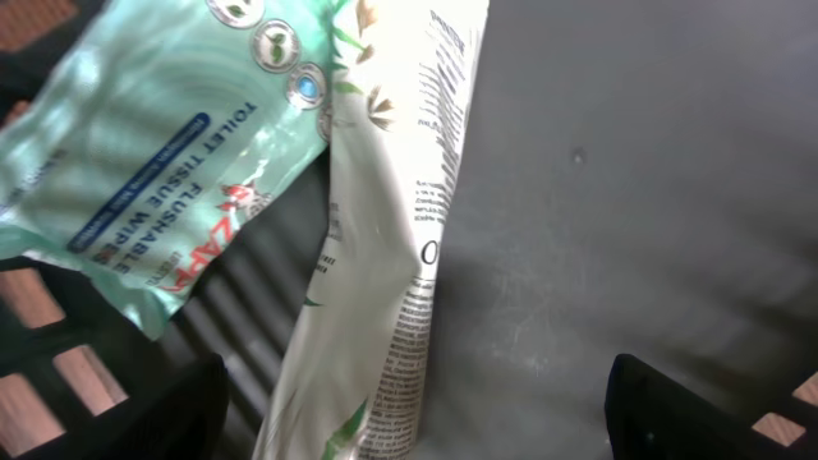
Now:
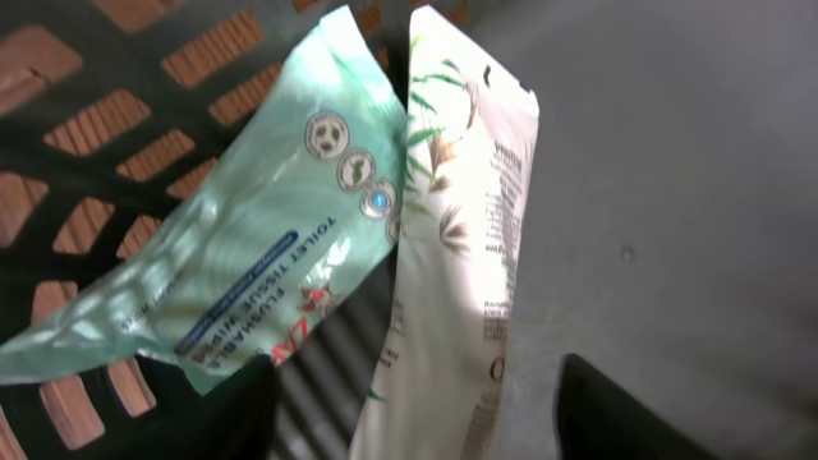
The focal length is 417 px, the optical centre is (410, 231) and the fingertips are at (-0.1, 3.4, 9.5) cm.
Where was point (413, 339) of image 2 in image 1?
[348, 241]
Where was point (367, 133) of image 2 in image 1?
[287, 2]
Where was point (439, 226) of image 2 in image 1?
[366, 102]
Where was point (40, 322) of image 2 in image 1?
out of view
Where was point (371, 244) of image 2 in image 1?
[300, 139]
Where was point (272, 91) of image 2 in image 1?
out of view
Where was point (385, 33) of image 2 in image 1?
out of view
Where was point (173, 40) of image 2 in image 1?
out of view
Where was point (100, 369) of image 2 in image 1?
out of view
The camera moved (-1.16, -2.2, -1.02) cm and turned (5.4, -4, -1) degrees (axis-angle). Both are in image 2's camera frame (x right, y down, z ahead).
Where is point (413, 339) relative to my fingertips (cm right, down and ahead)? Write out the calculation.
Match in image 1: (348, 241)
Lens distortion: small
Without the rotation = (348, 241) rotated by (-5.4, 4, 1) degrees = (377, 279)
Shift in y = 279 - 339 = -60 px
Pixels from centre = 279 - 231 = 48 px
Depth = (focal length × move down - pixels from centre × move ahead) / shift = (417 × (-2.2) - 48 × (-1.02)) / (-60) = (-917.4 - (-48.96)) / (-60) = -868.44 / (-60) = 14.5 cm
Right of the camera = (x - centre x) × depth / focal length = (413 - 410) × 14.5 / 417 = 0.1 cm
Down from the camera = (y - centre y) × depth / focal length = (339 - 231) × 14.5 / 417 = 3.8 cm
Offset = (right, down, depth) - fingertips = (0.1, 3.8, 14.5) - (-0.1, 3.4, 9.5) = (0.2, 0.4, 5.0) cm
Between the fingers? no
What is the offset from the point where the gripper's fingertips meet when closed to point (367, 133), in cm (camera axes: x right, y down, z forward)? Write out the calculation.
Match in image 1: (287, 2)
Lens distortion: small
Without the rotation = (287, 2) rotated by (-5.4, 4, 1) degrees = (326, 52)
Shift in y = 52 - 133 = -81 px
Pixels from centre = 52 - 231 = -179 px
Depth = (focal length × move down - pixels from centre × move ahead) / shift = (417 × (-2.2) - (-179) × (-1.02)) / (-81) = (-917.4 - 182.58) / (-81) = -1099.98 / (-81) = 13.6 cm
Right of the camera = (x - centre x) × depth / focal length = (367 - 410) × 13.6 / 417 = -1.4 cm
Down from the camera = (y - centre y) × depth / focal length = (133 - 231) × 13.6 / 417 = -3.2 cm
Offset = (right, down, depth) - fingertips = (-1.4, -3.2, 13.6) - (-0.1, 3.4, 9.5) = (-1.3, -6.6, 4.1) cm
Between the fingers? no
